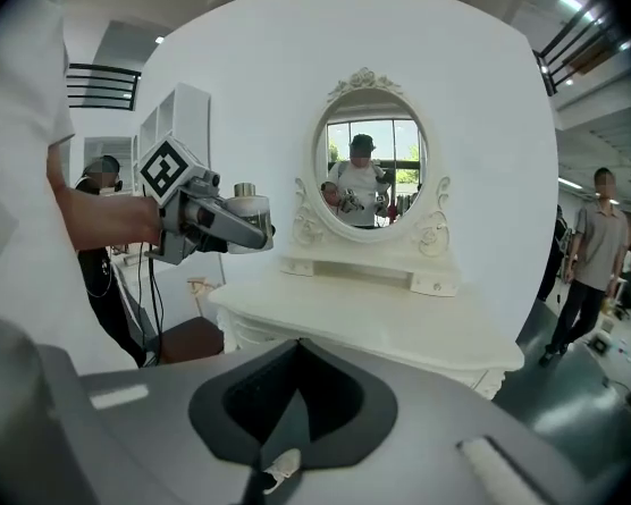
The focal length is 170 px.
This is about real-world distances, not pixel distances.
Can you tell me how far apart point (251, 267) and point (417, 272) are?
0.89 metres

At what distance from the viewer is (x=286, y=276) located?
732 millimetres

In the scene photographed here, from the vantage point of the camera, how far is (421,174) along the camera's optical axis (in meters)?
0.59

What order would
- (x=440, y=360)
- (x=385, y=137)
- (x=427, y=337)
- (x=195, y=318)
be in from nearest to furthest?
(x=440, y=360) < (x=427, y=337) < (x=385, y=137) < (x=195, y=318)

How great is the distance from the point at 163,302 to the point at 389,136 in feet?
4.57

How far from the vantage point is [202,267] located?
0.99 meters

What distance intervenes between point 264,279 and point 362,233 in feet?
1.49

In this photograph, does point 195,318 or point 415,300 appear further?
point 195,318

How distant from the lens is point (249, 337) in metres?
0.53

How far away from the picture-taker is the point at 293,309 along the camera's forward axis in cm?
51.0

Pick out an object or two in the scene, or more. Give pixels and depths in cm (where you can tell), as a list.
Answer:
- oval mirror (375, 165)
- tabletop (392, 325): 42.9 cm
- bottle (246, 209): 21.2 cm

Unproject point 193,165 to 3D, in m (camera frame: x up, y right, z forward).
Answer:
(0.101, -0.135, 0.156)

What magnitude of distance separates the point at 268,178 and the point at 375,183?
51.7 centimetres

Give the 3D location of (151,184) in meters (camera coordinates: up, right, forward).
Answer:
(0.085, -0.193, 0.147)

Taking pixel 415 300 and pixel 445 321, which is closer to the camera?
pixel 445 321

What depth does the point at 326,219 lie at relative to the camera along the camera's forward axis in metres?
0.74

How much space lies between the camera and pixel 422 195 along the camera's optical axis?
0.59 metres

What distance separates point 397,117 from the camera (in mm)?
560
